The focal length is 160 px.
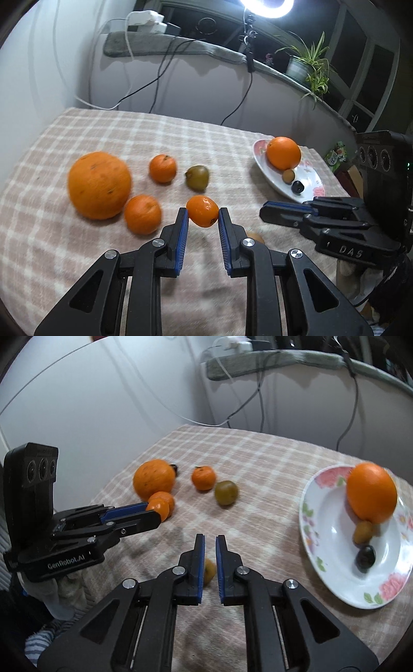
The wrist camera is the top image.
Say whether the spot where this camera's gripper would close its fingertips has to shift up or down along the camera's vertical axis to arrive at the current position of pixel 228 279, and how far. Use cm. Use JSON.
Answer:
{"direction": "down", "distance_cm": 7.4}

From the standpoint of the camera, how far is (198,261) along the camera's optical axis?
14.2 cm

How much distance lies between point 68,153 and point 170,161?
6.87 inches

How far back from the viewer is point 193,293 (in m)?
0.115

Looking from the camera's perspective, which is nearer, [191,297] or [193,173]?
[191,297]

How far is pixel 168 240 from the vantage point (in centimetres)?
8.4

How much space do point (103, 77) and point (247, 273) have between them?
22.34 inches

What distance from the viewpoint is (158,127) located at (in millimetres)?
293

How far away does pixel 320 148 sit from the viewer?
2.340ft

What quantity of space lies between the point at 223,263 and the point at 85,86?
56.8 centimetres

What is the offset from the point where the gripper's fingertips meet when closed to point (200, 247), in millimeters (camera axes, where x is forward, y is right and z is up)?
(23, -2, -45)

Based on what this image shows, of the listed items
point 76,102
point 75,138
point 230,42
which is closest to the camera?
point 75,138

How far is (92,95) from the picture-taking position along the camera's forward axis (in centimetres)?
39.0

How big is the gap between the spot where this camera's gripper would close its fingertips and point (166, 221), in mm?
57

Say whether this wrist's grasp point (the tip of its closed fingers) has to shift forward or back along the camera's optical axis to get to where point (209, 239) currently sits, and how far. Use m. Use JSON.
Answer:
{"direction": "forward", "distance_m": 0.033}

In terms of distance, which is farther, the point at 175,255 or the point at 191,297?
the point at 191,297

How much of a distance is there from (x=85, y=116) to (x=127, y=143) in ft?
0.508

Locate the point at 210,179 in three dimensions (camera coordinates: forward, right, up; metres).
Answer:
(0.238, 0.011, -0.011)

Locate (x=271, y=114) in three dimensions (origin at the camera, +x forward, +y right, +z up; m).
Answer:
(0.548, 0.267, 0.222)

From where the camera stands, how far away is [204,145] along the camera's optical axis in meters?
0.297

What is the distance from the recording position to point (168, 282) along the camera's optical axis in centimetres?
11.7

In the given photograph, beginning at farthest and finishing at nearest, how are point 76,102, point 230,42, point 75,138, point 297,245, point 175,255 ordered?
point 230,42 > point 76,102 > point 75,138 > point 297,245 > point 175,255

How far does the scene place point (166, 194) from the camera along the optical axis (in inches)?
7.68

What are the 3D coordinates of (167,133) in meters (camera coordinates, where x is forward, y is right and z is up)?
(0.291, -0.068, 0.073)

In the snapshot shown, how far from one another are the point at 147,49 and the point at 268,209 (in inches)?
18.96
